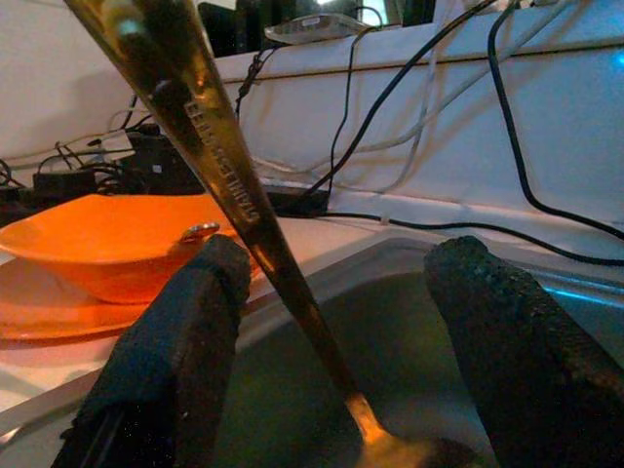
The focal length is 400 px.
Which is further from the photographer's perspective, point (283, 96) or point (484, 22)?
point (283, 96)

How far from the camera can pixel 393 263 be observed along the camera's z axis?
0.387 meters

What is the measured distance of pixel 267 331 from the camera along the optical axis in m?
0.271

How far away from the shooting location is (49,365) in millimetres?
215

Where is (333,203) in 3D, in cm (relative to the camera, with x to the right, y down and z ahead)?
(3.3, -4.0, 57.3)

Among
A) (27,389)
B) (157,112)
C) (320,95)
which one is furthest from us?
(320,95)

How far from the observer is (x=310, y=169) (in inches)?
23.40

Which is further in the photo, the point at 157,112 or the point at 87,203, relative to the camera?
the point at 87,203

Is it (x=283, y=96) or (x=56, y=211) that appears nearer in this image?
(x=56, y=211)

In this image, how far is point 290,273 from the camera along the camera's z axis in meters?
0.103

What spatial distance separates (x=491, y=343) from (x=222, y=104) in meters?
0.068

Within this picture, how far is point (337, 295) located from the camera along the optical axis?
1.078ft

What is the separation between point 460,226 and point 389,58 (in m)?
0.212

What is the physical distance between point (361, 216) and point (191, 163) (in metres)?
0.450

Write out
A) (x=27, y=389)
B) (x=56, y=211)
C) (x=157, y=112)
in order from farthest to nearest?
1. (x=56, y=211)
2. (x=27, y=389)
3. (x=157, y=112)

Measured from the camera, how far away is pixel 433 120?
45.4 centimetres

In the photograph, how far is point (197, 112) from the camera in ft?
0.228

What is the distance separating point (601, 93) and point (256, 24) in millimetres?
542

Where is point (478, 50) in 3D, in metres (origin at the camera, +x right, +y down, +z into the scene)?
(0.167, -0.180, 0.385)

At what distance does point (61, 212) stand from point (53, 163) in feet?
1.710

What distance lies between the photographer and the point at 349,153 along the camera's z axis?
0.461 m

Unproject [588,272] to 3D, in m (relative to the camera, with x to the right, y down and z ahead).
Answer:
(0.252, 0.038, 0.349)

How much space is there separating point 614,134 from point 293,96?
393 millimetres
